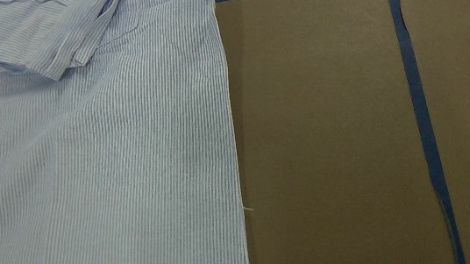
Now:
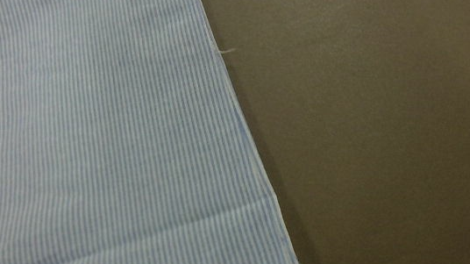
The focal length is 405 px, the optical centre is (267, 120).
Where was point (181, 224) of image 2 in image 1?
out of view
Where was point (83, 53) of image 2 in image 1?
[146, 175]
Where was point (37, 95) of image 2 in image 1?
[109, 201]
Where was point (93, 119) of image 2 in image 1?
[146, 234]
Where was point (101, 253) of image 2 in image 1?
out of view
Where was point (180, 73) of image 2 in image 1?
[212, 214]
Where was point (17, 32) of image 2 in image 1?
[100, 142]
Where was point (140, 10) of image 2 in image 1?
[192, 149]
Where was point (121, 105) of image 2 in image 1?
[167, 228]
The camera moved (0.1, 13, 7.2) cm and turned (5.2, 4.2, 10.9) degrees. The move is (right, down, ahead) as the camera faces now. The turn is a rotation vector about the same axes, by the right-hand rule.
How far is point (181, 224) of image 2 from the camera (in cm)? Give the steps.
In image 1: out of view, so can't triangulate
Estimated depth ~ 18.4 cm
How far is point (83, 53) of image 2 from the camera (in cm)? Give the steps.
In image 1: (146, 175)
Lens distortion: small
With the camera's turn undone = (146, 175) rotated by (-5.2, -4.2, -10.9) degrees = (127, 241)
Parallax in y = 241 - 53 = 188 px
Pixels from centre = 241 - 120 = 121 px
Depth = (focal length * move down - pixels from centre * move ahead) / parallax = (405 * 13 - 121 * 7.2) / 188 = (5265 - 871.2) / 188 = 4393.8 / 188 = 23.4 cm
